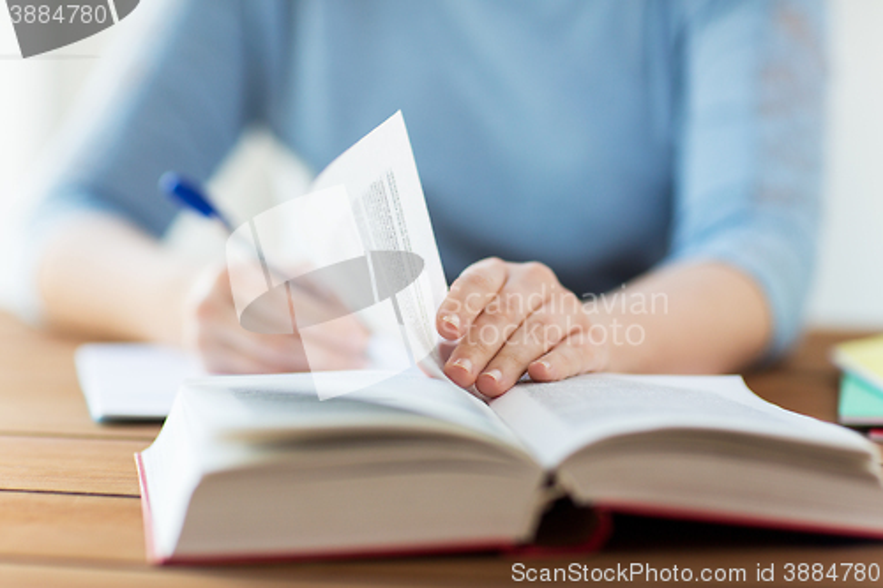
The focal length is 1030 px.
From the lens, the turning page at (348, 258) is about 0.397 m away.
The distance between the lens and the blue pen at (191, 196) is 0.496 m.
